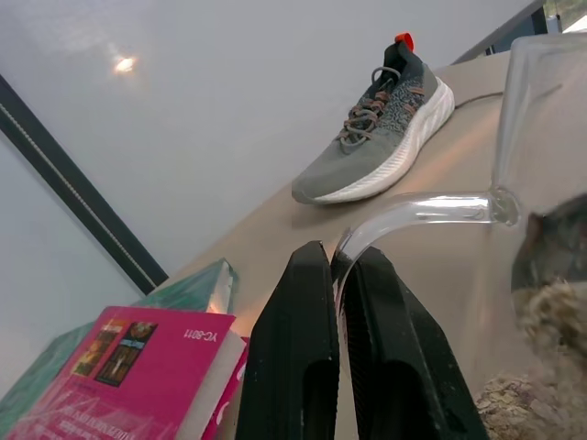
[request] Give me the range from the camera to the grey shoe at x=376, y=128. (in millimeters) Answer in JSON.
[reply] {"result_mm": 412}
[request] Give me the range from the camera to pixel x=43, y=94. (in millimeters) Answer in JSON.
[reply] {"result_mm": 586}
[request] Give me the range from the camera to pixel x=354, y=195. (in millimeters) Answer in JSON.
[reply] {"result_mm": 386}
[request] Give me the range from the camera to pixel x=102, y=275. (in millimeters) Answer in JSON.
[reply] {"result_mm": 657}
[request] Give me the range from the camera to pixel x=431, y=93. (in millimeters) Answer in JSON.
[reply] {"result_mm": 438}
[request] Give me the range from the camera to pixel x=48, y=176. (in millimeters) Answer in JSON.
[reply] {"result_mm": 607}
